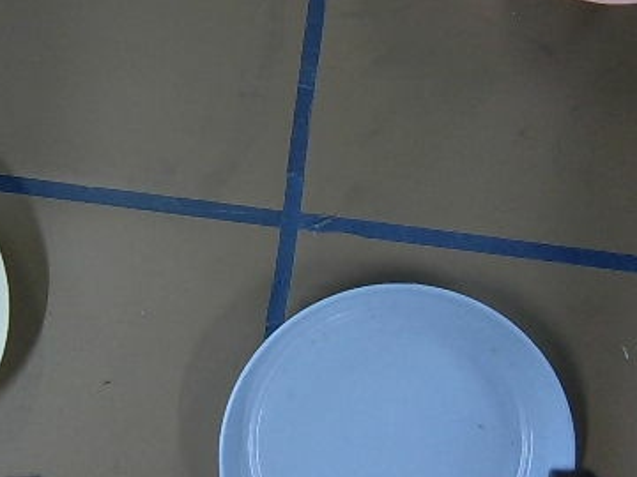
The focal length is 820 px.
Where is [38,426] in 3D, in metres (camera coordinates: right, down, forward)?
(-0.168, 0.113, 0.485)

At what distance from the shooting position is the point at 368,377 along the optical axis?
0.494 metres

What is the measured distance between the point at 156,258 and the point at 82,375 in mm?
83

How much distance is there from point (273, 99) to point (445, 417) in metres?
0.213

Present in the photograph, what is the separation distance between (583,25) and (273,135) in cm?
18.6

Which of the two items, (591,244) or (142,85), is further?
(591,244)

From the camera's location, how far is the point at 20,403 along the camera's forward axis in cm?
48.2

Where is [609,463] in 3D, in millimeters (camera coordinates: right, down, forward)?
(171, 133, 517)

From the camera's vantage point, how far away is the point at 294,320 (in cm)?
47.0

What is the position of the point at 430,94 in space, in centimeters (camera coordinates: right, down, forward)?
(6.4, -8.3, 47.9)

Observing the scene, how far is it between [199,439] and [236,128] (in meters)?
0.187

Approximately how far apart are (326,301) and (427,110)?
0.124m

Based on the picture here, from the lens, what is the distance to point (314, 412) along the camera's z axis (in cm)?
49.5

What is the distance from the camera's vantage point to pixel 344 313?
48.1 centimetres

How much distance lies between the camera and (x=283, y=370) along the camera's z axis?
0.486 metres

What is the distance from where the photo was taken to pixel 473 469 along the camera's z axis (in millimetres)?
508

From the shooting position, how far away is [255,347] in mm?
491

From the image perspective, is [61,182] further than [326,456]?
No

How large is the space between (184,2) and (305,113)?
3.70 inches

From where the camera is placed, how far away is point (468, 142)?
1.589ft
